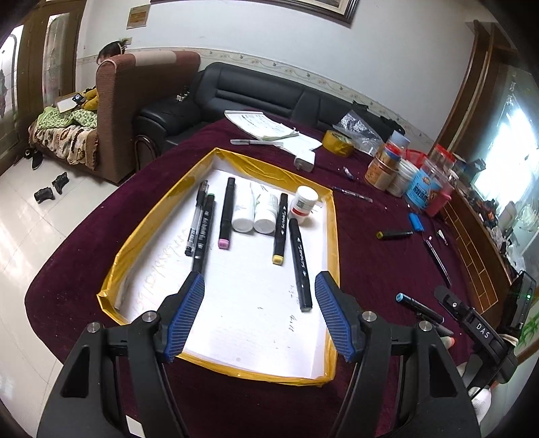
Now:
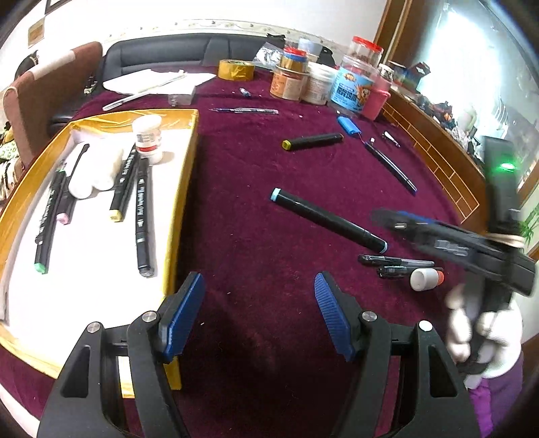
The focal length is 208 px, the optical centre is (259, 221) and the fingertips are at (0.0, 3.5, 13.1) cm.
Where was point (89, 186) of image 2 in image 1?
[250, 225]
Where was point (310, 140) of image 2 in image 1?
[393, 234]
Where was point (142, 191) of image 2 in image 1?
[301, 249]
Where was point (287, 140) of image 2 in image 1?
[381, 231]
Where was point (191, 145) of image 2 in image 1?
[333, 223]
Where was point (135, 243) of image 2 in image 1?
[299, 286]
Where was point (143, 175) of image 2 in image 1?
[299, 234]
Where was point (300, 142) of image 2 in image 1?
[388, 235]
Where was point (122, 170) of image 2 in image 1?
[280, 223]
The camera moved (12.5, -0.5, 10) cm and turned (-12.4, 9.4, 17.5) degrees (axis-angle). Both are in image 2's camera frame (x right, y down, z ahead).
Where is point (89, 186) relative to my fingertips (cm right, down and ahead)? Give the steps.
In image 1: (250, 225)
Lens distortion: too large to triangulate
Estimated depth ≈ 16.8 cm
Right of the camera ≈ -18.5 cm
Down from the camera ≈ -3.9 cm
Offset = (right, down, depth) − fingertips = (-18.5, -3.9, 16.8) − (0.0, 3.5, 13.1) = (-18.5, -7.4, 3.7) cm
Between the fingers? no
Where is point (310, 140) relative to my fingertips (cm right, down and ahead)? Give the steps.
In image 1: (393, 234)
Lens distortion: too large to triangulate
Estimated depth ≈ 30.8 cm
Right of the camera ≈ 8.1 cm
Down from the camera ≈ -12.9 cm
Offset = (right, down, depth) − fingertips = (8.1, -12.9, 30.8) − (0.0, 3.5, 13.1) = (8.1, -16.4, 17.7) cm
Between the fingers? no
